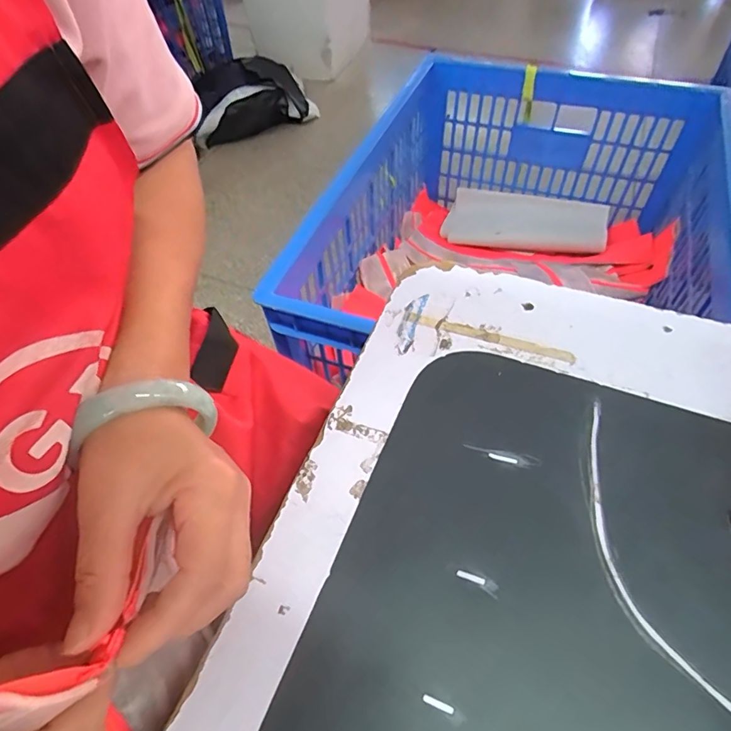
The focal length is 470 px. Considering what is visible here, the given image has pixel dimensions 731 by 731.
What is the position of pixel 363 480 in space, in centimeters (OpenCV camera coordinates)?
(-0.1, 7.5, 30.7)

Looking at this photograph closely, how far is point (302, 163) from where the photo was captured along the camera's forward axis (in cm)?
165.8

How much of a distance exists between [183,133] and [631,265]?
3.238 ft

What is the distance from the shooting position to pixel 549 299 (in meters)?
0.390

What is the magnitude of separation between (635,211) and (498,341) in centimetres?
93.0

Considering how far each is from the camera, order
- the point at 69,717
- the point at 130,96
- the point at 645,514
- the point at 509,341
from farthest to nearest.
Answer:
the point at 509,341, the point at 645,514, the point at 130,96, the point at 69,717

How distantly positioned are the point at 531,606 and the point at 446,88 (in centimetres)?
109.7

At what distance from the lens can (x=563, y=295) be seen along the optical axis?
15.50 inches

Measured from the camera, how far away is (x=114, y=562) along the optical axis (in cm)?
19.0

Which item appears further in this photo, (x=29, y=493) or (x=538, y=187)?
(x=538, y=187)

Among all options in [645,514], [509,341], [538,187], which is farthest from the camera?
[538,187]

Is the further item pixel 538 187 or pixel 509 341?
pixel 538 187

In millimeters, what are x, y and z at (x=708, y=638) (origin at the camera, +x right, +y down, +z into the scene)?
(181, 144, 249)

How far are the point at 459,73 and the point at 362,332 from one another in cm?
80.3

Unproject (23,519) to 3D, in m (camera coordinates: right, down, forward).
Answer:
(-0.146, 0.065, 0.201)

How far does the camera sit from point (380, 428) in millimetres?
329

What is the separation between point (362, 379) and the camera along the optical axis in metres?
0.352

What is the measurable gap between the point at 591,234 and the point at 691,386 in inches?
33.90

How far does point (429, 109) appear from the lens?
42.01 inches

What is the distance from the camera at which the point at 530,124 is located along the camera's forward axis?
1.019m

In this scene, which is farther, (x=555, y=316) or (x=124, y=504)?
(x=555, y=316)

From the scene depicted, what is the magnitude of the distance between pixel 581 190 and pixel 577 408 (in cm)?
93.4

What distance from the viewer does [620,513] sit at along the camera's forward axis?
0.290m
